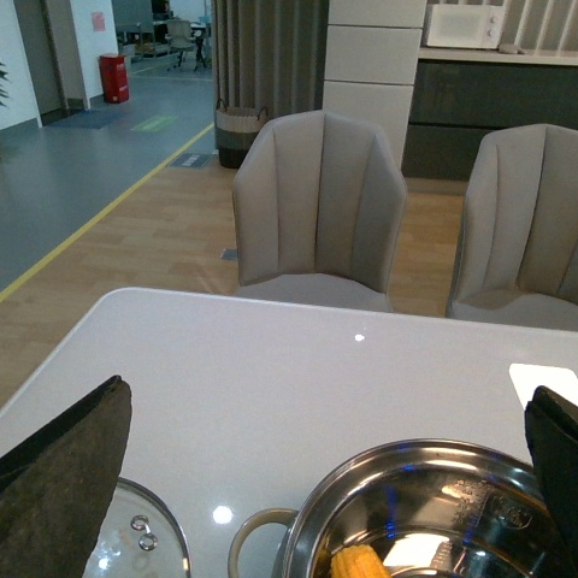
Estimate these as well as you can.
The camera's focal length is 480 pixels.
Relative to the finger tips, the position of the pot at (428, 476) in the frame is lower.
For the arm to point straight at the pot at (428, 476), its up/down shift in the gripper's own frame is 233 mm down.
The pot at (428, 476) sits 307 mm from the gripper's fingertips.
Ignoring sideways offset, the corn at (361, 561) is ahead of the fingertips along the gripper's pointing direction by 127 mm.
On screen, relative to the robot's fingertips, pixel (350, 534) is lower.
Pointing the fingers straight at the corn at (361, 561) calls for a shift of 49 mm right and 271 mm down.
